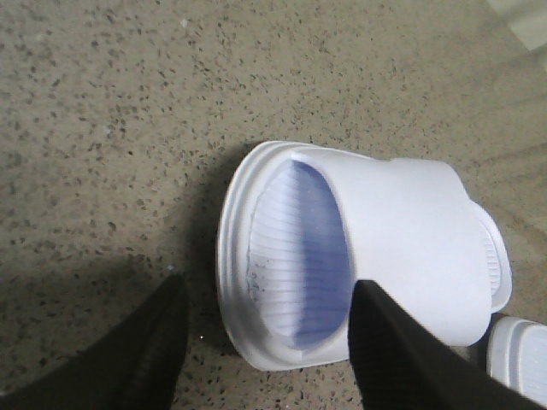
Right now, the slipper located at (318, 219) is 6.8 centimetres from the gripper tips.
